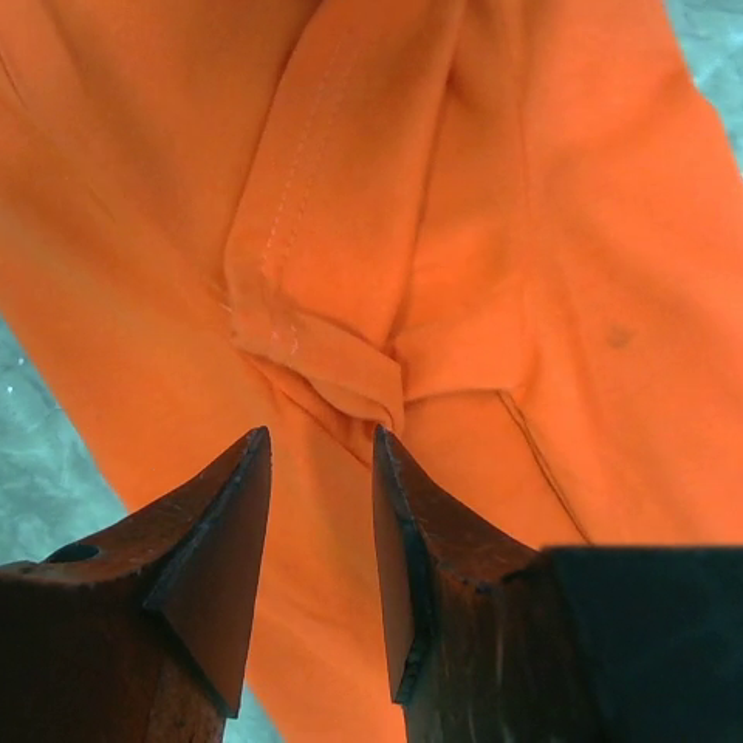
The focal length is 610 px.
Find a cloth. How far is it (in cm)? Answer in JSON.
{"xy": [454, 223], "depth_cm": 18.6}
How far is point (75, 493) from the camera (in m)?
0.210
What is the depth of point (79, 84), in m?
0.174
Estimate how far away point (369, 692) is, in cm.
21.4
